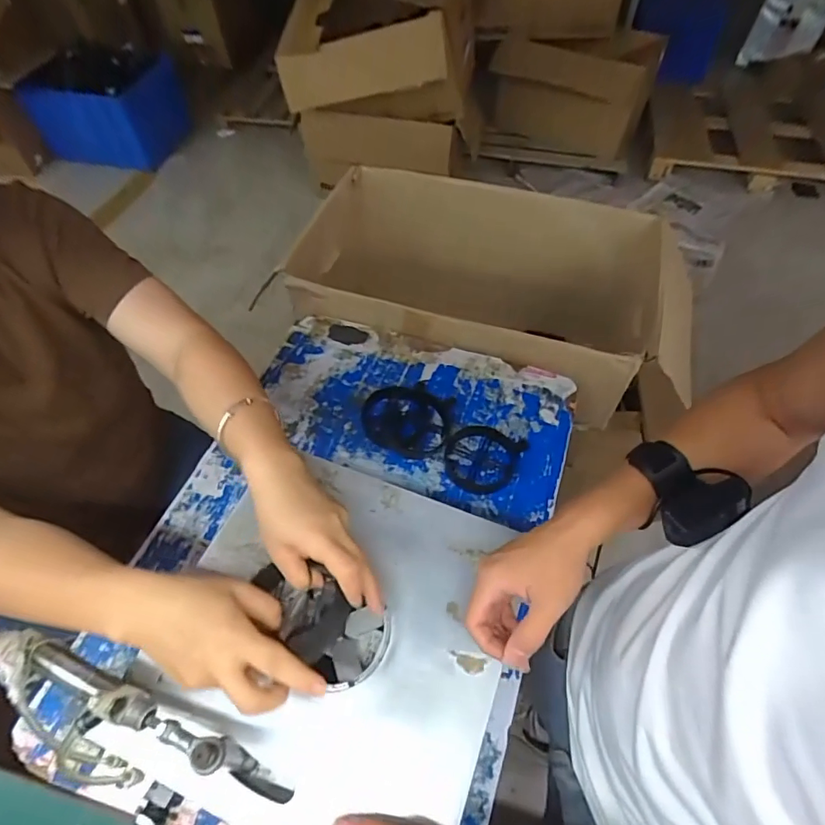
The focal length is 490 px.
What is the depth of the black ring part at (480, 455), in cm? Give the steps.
Opposite edges: (444, 446), (527, 446)
Physical size ≈ 12.0 cm
Size in pixels = 527 − 444 = 83 px
Depth = focal length × physical size / size in pixels = 490 × 12.0 / 83 = 70.8 cm
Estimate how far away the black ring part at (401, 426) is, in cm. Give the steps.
Opposite edges: (361, 422), (453, 422)
Physical size ≈ 13.9 cm
Size in pixels = 453 − 361 = 92 px
Depth = focal length × physical size / size in pixels = 490 × 13.9 / 92 = 74.0 cm
